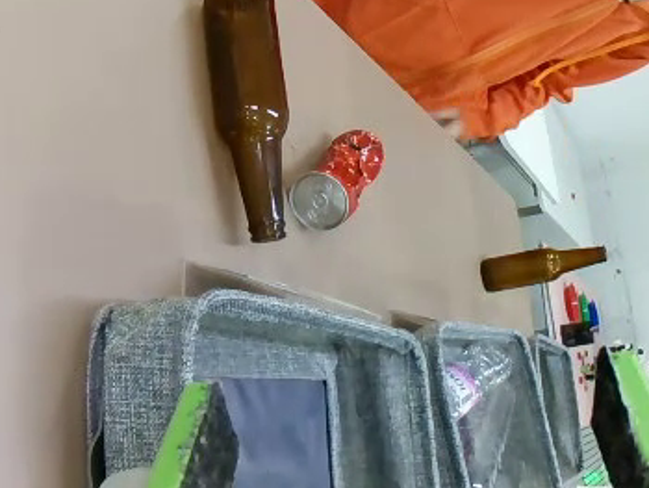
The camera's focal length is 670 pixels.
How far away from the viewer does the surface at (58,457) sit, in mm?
313
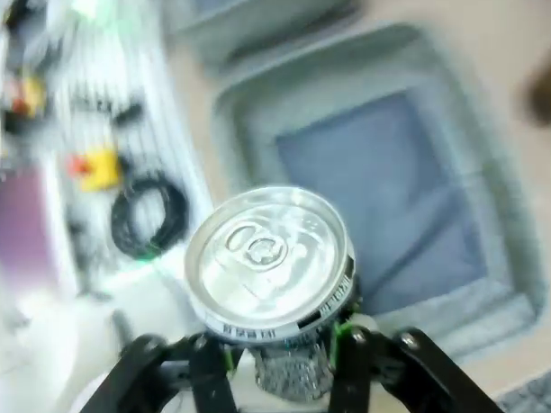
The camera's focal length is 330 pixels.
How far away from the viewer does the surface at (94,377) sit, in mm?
300
